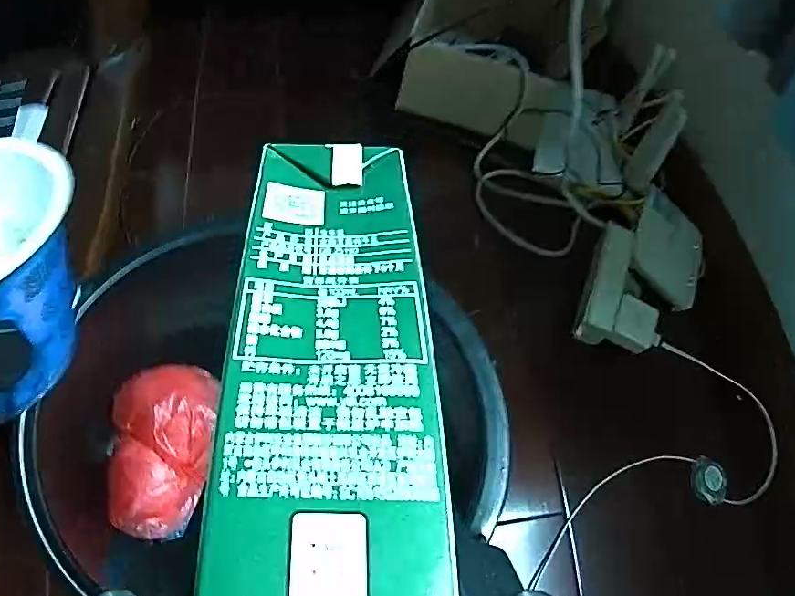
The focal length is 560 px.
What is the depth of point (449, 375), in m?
0.289
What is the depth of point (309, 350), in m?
0.100
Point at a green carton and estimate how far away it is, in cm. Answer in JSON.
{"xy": [329, 402], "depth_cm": 9.3}
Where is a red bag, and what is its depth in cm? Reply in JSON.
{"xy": [162, 451], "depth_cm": 32.0}
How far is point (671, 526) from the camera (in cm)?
47.2
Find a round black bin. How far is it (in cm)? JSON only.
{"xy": [486, 402], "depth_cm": 26.5}
